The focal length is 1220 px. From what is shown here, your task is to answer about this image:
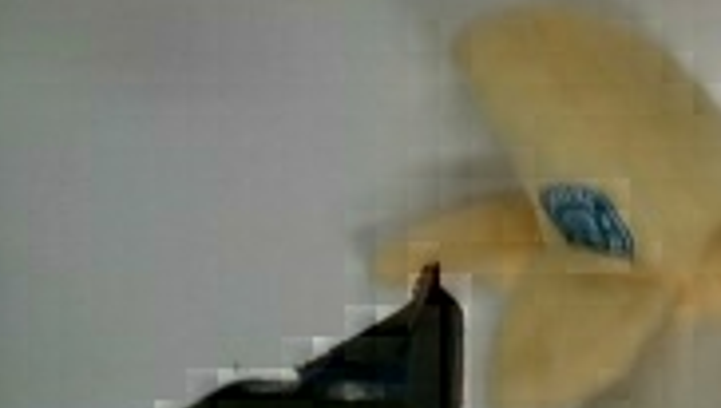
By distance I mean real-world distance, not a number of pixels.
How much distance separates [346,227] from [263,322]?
27 millimetres

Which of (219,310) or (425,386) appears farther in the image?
(219,310)

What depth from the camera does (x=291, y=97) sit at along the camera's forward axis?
27.7cm

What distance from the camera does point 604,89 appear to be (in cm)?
23.8

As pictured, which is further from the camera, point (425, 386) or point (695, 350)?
point (695, 350)

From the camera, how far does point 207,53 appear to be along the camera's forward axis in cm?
28.0

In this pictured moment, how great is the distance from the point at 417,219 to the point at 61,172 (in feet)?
0.264

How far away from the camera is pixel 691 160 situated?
235 mm

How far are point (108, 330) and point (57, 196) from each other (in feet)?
0.106

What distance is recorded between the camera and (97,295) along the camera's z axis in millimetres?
280

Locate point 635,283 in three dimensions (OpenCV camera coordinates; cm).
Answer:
(5.4, 1.6, 24.0)

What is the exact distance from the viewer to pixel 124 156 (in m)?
0.282

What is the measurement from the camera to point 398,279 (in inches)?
10.72

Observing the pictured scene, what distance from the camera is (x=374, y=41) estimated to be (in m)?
0.274

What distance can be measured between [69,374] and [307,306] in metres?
0.053

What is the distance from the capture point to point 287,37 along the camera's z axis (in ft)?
0.910

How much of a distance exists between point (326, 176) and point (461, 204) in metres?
0.031

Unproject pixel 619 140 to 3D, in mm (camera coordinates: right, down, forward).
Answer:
(51, -12, 236)

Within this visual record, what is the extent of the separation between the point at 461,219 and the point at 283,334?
0.046 metres

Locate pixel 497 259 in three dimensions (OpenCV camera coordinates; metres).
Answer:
(0.029, 0.012, 0.265)
